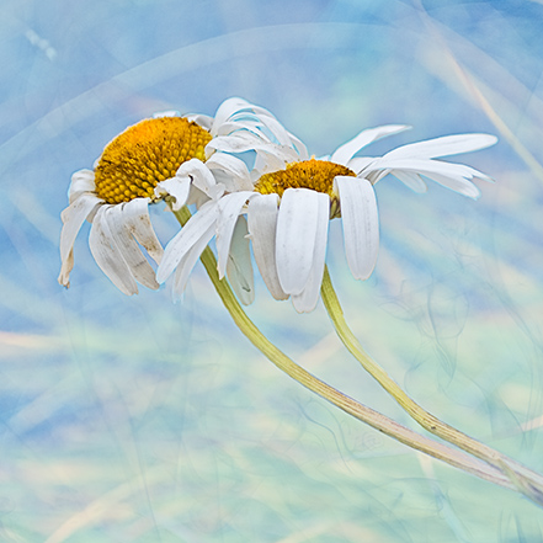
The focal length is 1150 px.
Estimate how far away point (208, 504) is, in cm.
20.0
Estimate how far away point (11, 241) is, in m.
0.200
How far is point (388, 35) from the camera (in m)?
0.202
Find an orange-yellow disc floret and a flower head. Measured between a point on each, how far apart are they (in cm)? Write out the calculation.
Orange-yellow disc floret: at (147, 158), depth ~ 16.1 cm
Flower head: at (315, 201), depth ~ 15.2 cm
Offset across the image ~ 2.5 cm
Depth offset = 16.1 - 15.2 = 0.9 cm
Distance = sqrt(offset across the image**2 + depth offset**2) = sqrt(2.5**2 + 0.9**2) = 2.7 cm
